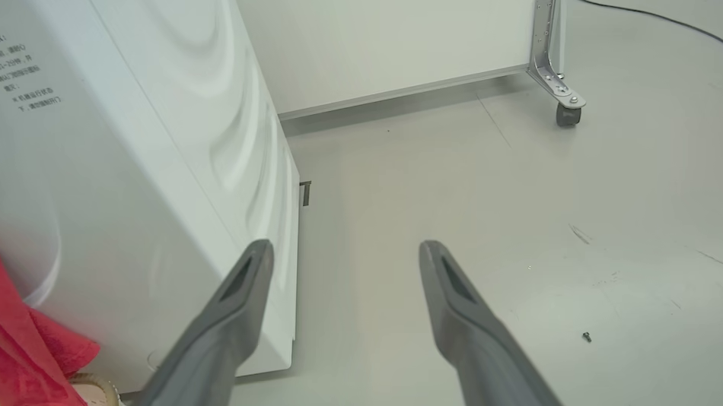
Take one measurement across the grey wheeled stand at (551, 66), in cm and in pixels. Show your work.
Physical size ≈ 25.5 cm
Endpoints: (535, 2), (566, 126)
Size in the image = √((566 − 535)² + (126 − 2)²) = 128 px
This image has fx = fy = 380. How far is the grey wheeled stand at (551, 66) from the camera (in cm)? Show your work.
Distance from the camera = focal length × physical size / size in the image = 380 × 25.5 / 128 = 75.7 cm
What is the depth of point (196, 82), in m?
0.351
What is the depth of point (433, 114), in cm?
87.8
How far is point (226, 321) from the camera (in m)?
0.075
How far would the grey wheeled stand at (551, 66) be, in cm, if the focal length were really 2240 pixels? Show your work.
Distance from the camera = focal length × physical size / size in the image = 2240 × 25.5 / 128 = 446.2 cm
